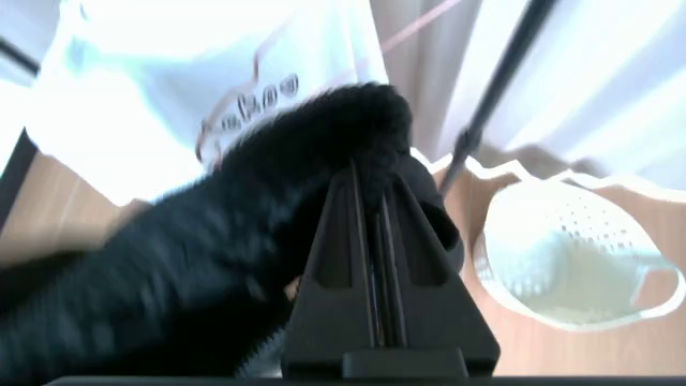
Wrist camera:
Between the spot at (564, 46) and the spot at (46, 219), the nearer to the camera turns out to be the spot at (564, 46).
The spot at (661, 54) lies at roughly 0.595 m from the camera.
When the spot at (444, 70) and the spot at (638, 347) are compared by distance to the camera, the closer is the spot at (444, 70).
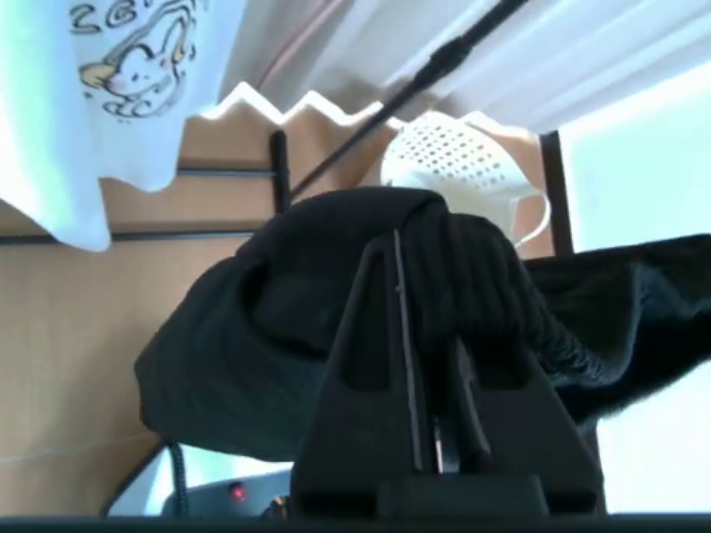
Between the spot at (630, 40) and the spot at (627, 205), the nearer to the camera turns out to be the spot at (630, 40).
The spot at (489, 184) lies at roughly 1.334 m from the camera.
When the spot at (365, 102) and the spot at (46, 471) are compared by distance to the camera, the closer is the spot at (46, 471).
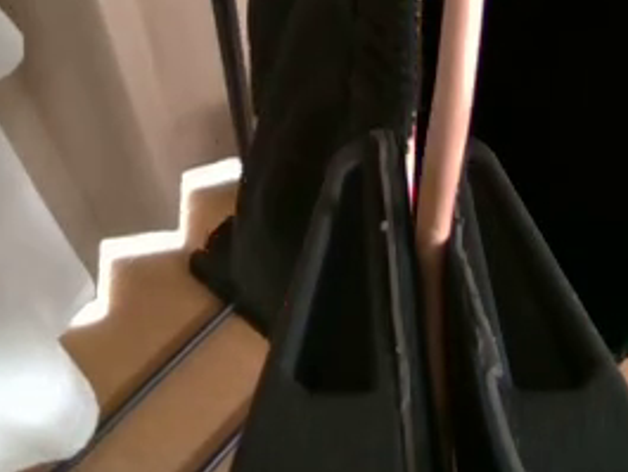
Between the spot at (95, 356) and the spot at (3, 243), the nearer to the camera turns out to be the spot at (3, 243).
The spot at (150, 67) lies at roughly 1.125 m from the camera.
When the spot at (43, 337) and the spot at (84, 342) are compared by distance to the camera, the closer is the spot at (43, 337).
